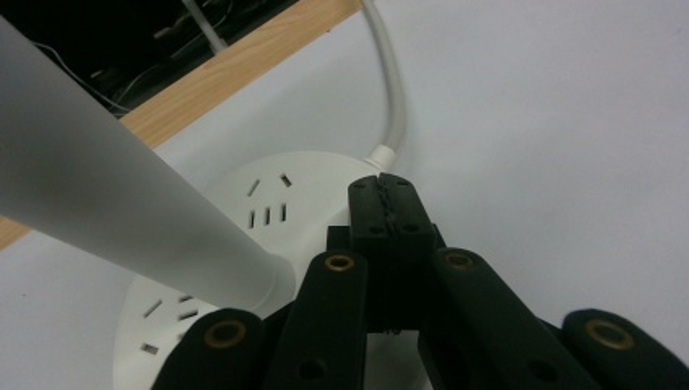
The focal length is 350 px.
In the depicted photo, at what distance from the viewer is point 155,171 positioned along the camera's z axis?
0.218ft

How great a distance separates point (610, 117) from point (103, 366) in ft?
0.789

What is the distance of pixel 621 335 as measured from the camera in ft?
0.180

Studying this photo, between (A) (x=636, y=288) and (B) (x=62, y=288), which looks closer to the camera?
(A) (x=636, y=288)

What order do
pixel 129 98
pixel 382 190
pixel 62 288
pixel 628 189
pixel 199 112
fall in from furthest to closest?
pixel 129 98, pixel 199 112, pixel 62 288, pixel 628 189, pixel 382 190

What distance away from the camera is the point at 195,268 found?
0.265 feet

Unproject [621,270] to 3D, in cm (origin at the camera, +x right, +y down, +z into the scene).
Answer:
(9.0, 2.5, 11.4)

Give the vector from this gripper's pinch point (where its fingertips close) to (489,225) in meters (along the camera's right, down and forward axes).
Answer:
(0.046, 0.004, 0.021)

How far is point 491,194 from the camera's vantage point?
14.1 centimetres

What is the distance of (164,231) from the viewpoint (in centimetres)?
7.0

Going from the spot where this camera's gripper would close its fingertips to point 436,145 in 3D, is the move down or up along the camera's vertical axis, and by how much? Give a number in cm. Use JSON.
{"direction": "up", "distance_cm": 3.0}

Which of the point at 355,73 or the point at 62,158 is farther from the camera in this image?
the point at 355,73

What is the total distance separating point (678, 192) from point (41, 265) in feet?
0.998

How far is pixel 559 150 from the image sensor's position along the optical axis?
14.2 cm

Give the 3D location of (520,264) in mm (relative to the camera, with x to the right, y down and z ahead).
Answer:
(62, 24, 124)

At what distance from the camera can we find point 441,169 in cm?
15.4

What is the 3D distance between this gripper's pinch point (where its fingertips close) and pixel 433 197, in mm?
44

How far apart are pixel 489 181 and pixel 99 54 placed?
1.806 metres

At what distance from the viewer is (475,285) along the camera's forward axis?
6.6cm

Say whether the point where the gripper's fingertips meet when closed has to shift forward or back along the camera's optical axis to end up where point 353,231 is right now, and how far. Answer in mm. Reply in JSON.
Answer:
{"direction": "back", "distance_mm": 33}

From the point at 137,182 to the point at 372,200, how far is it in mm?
54

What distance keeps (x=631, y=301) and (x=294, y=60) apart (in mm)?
207

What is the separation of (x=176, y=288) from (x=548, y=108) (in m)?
0.159

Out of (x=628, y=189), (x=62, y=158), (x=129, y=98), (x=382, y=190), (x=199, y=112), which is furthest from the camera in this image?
(x=129, y=98)

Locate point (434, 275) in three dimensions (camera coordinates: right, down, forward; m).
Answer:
(0.018, 0.016, 0.072)

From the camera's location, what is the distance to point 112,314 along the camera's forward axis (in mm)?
168

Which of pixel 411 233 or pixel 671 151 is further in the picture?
pixel 671 151
